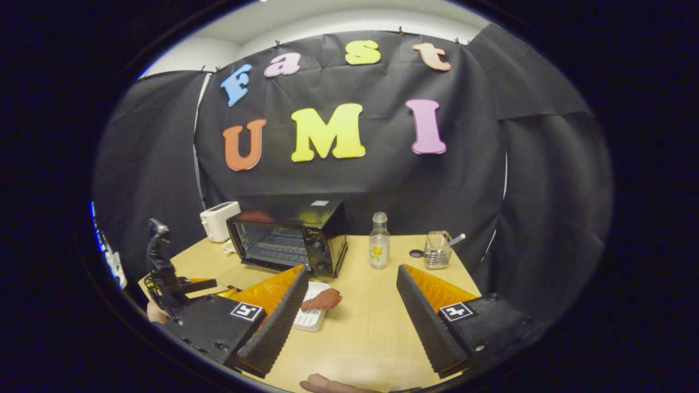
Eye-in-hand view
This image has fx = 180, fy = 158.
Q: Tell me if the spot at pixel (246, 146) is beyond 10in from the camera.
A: Yes.
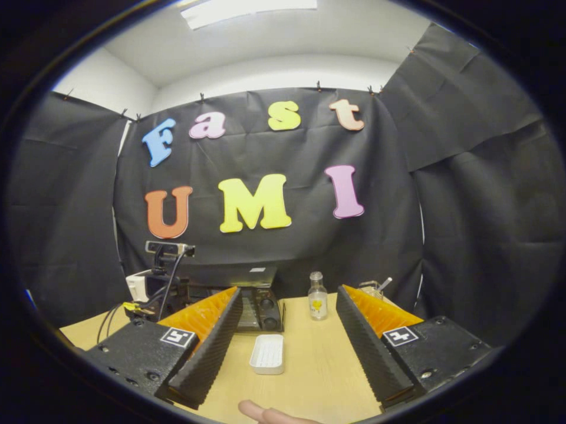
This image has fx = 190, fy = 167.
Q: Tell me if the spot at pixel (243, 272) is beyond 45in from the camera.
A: No.
